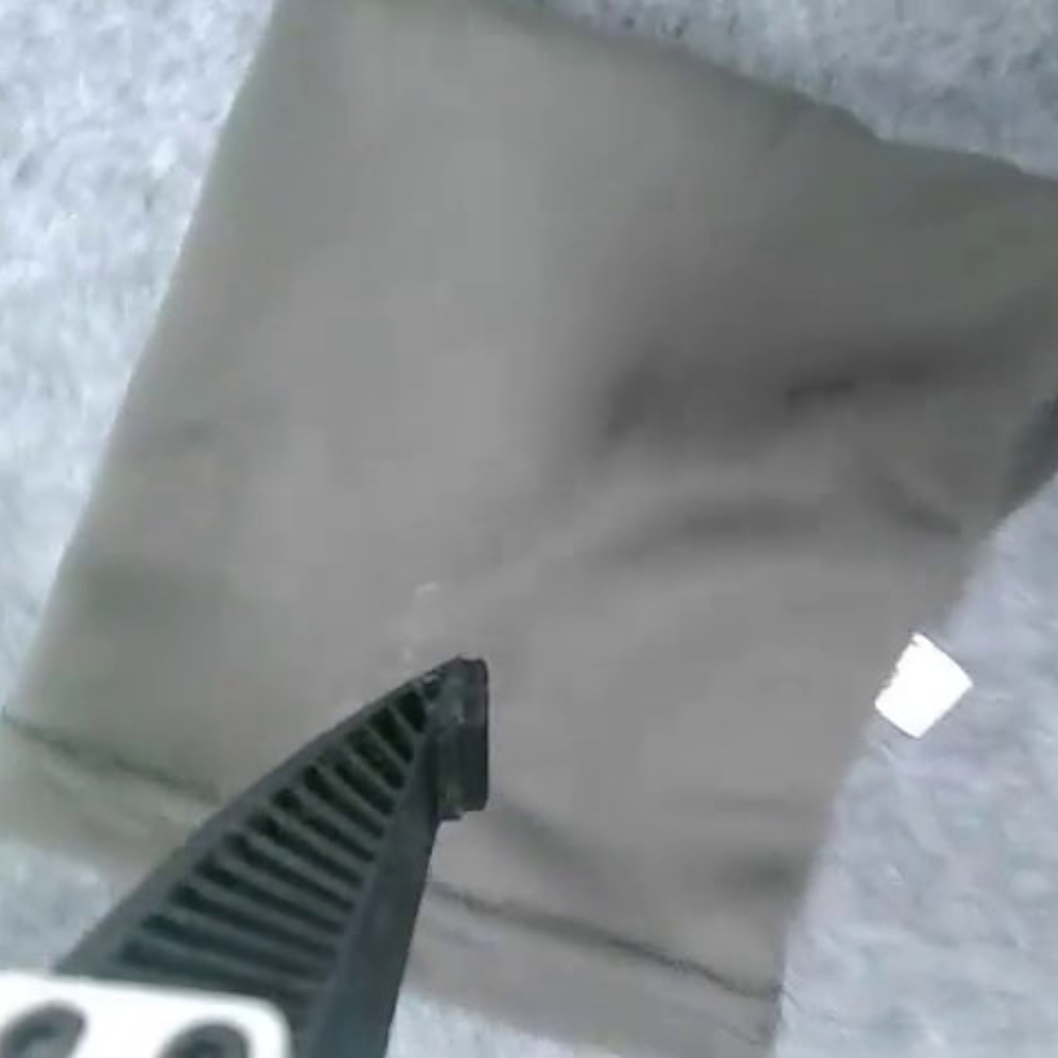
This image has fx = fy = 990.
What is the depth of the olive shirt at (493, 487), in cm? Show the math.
Real span ≈ 15.9 cm
Endpoints: (145, 356), (901, 642)
Span in the image = √((901 − 145)² + (642 − 356)²) = 808 px
Depth = focal length × real span / span in the image = 990 × 15.9 / 808 = 19.5 cm
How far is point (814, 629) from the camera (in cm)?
18.4
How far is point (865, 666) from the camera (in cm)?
18.3
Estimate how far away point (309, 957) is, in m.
0.082
